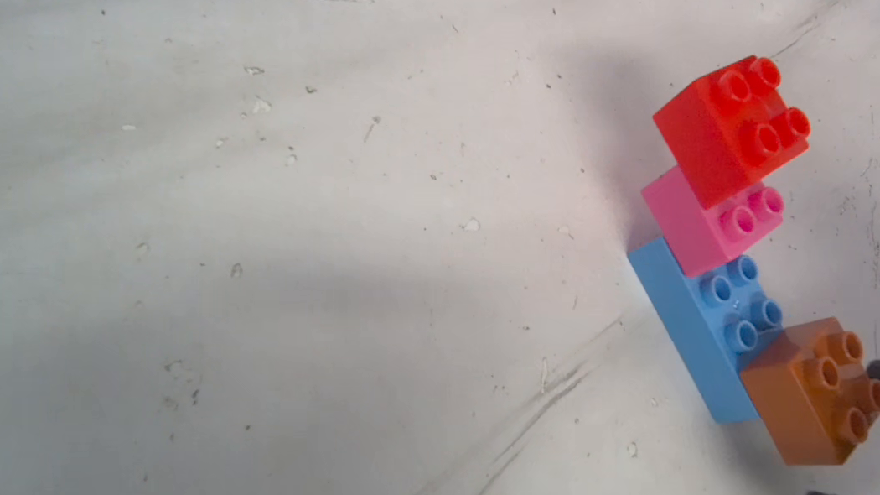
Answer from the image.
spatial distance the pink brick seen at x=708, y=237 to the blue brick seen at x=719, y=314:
0.029 m.
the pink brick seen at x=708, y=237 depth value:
0.170 m.
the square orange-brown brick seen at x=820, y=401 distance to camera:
0.166 m.
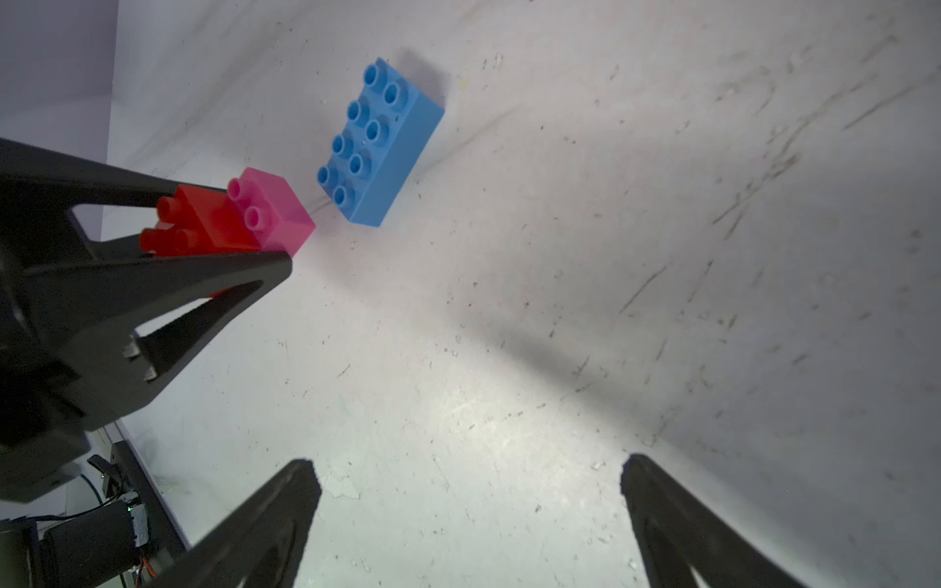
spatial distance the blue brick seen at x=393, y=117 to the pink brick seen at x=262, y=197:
0.063 m.
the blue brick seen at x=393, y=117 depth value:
0.142 m.
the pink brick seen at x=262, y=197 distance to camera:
0.138 m.
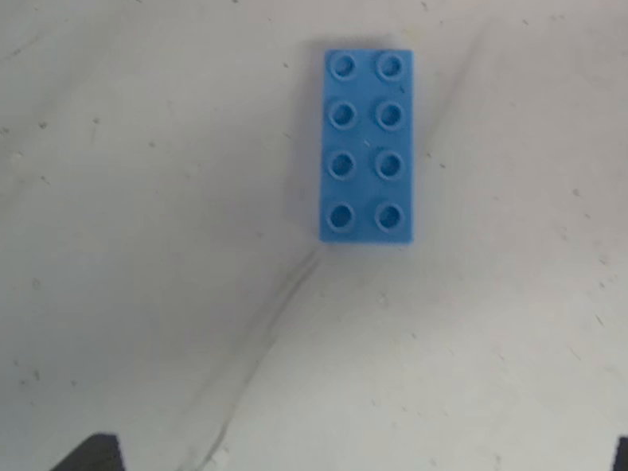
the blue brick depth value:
0.187 m.
